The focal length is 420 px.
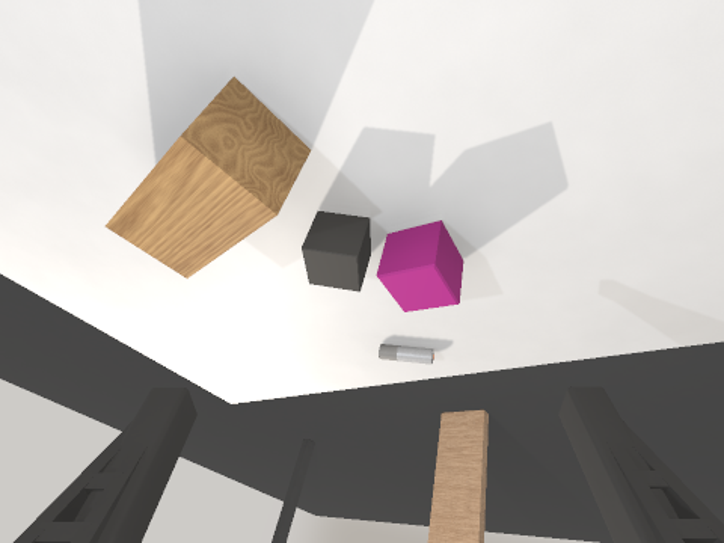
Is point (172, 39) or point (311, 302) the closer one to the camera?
point (172, 39)

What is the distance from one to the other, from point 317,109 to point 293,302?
7.69 inches

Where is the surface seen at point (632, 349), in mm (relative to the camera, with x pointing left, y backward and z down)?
(-215, -322, 61)

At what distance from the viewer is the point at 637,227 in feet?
0.772

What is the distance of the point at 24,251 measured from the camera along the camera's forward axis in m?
0.417

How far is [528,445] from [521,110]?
2.525 meters

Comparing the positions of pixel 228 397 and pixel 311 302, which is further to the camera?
pixel 228 397

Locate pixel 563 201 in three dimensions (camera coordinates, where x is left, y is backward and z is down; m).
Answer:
(-0.115, -0.234, -0.040)

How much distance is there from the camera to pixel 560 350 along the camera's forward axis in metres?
0.345

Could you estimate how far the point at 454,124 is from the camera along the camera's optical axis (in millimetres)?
215

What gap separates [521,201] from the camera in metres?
0.241

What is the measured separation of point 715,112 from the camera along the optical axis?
0.591 ft

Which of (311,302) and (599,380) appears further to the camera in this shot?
(599,380)

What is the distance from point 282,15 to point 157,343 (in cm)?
43.5

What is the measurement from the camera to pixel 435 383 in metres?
1.994

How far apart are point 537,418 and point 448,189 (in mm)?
2119

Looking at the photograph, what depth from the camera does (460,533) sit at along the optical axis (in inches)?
70.78
